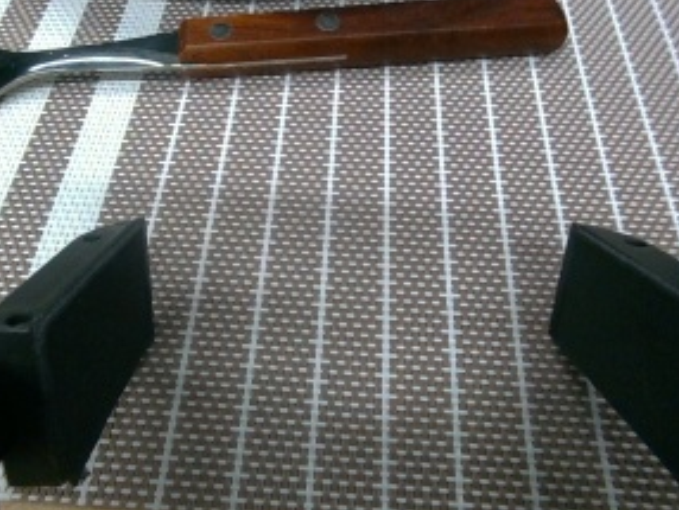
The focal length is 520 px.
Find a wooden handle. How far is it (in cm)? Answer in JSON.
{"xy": [502, 24], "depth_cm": 13.0}
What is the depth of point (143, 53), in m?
0.130
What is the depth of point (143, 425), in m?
0.093
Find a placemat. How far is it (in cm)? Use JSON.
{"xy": [359, 198], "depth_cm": 11.6}
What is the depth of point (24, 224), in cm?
11.3
